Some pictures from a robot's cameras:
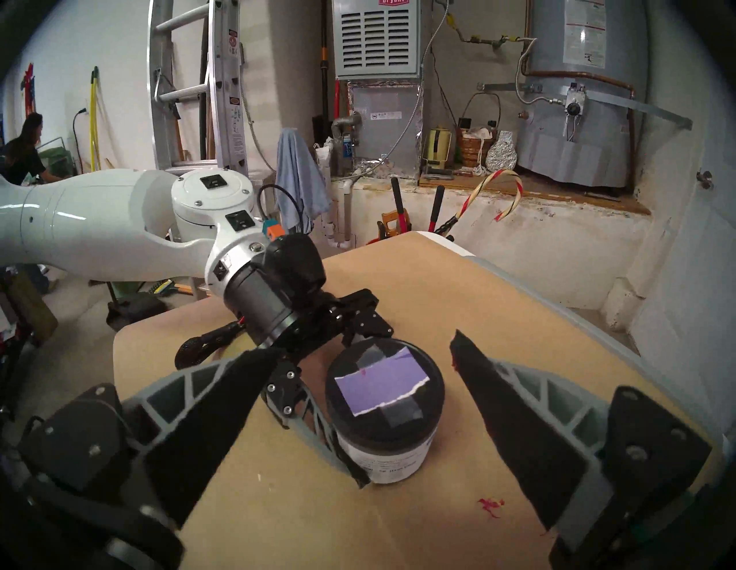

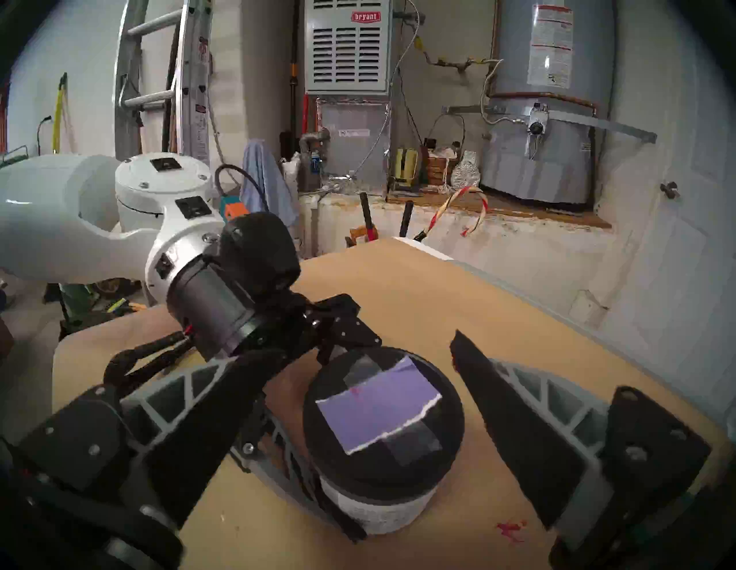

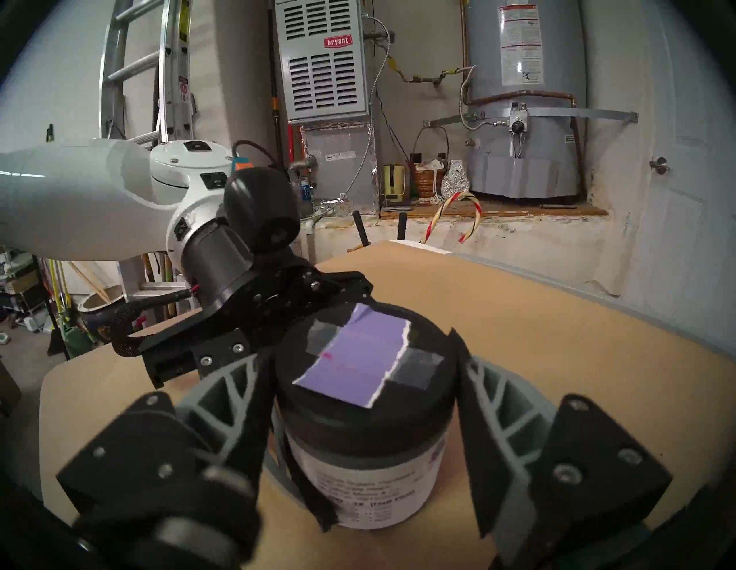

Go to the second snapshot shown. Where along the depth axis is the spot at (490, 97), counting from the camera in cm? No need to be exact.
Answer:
130
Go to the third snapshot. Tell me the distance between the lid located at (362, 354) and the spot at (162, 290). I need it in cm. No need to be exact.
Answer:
132
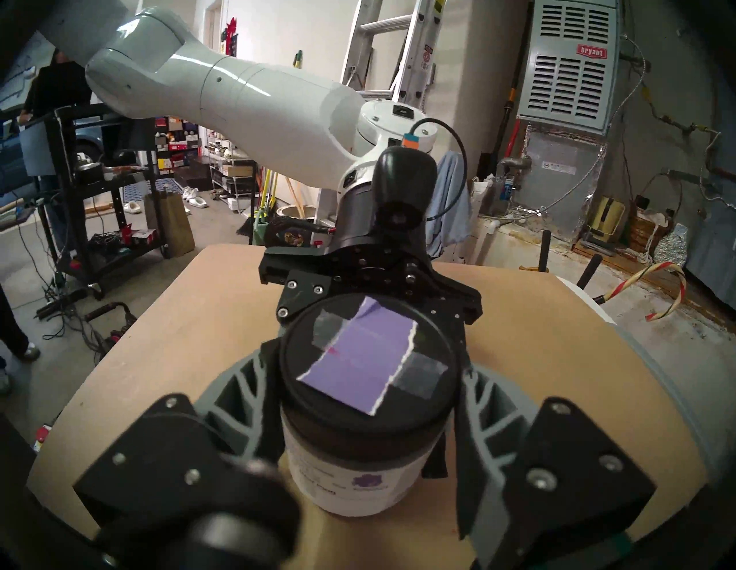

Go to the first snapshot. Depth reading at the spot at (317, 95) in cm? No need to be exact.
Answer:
149
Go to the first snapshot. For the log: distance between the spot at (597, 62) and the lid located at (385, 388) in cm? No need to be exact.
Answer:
154
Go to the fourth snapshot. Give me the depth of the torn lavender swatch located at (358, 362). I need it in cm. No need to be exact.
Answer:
10
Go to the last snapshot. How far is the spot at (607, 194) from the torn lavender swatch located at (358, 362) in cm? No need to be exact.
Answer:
178
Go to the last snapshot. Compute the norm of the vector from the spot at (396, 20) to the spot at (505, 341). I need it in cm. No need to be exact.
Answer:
131
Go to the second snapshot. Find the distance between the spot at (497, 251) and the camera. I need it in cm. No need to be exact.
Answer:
131
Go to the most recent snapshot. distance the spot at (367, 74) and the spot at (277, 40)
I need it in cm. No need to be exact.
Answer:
130
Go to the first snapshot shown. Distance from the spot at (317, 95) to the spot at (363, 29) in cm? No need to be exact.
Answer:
58
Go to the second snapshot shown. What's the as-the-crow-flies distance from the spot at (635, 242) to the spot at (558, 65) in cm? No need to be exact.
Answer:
86
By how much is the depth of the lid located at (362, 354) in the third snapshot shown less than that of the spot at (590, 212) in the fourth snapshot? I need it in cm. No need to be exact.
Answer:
101
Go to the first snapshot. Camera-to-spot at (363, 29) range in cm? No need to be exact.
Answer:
98
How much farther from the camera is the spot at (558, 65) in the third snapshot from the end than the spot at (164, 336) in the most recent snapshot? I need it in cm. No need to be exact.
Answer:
79
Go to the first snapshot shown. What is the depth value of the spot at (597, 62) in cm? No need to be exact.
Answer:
87
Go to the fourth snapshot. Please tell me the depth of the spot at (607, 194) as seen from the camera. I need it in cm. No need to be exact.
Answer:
126
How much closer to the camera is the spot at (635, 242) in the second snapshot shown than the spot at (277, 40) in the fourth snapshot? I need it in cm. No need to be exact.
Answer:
100
